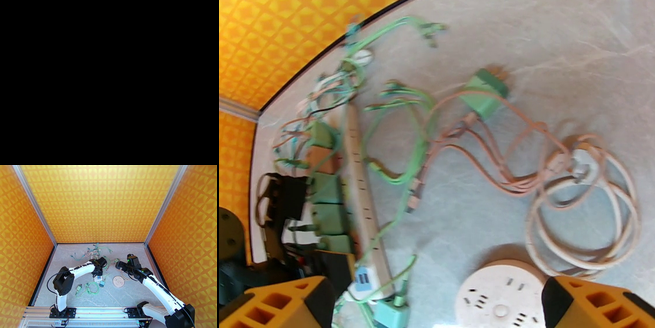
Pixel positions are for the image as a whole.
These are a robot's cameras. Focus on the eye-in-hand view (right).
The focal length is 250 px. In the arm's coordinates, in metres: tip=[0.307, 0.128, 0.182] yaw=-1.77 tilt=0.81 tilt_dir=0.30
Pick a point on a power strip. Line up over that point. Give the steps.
Power strip: pixel (362, 207)
Spot straight below the gripper: (514, 241)
Error right in the picture ~ -0.195 m
Error up in the picture ~ 0.040 m
Picture right, in the arm's axes = (cos(yaw), sin(yaw)) = (cos(-1.77), sin(-1.77)) = (-0.198, -0.980)
Picture up, in the arm's axes = (-sin(yaw), cos(yaw)) = (0.980, -0.198)
Move = error right * picture right + error up * picture up = -0.195 * (-0.198, -0.980) + 0.040 * (0.980, -0.198) = (0.078, 0.183) m
Target = tip + move = (0.307, 0.128) + (0.078, 0.183) = (0.385, 0.311) m
Length of the move = sqrt(0.078**2 + 0.183**2) = 0.199 m
Already lined up (within 0.02 m)? 0.199 >= 0.02, so no
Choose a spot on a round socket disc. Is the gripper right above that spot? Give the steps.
Round socket disc: pixel (499, 300)
Spot straight below the gripper: (514, 241)
Error right in the picture ~ -0.008 m
Error up in the picture ~ -0.059 m
Picture right, in the arm's axes = (cos(yaw), sin(yaw)) = (cos(-1.77), sin(-1.77)) = (-0.198, -0.980)
Picture up, in the arm's axes = (-sin(yaw), cos(yaw)) = (0.980, -0.198)
Move = error right * picture right + error up * picture up = -0.008 * (-0.198, -0.980) + (-0.059) * (0.980, -0.198) = (-0.056, 0.020) m
Target = tip + move = (0.307, 0.128) + (-0.056, 0.020) = (0.251, 0.148) m
Length of the move = sqrt((-0.056)**2 + 0.020**2) = 0.059 m
Lined up (within 0.02 m)? 0.059 >= 0.02, so no
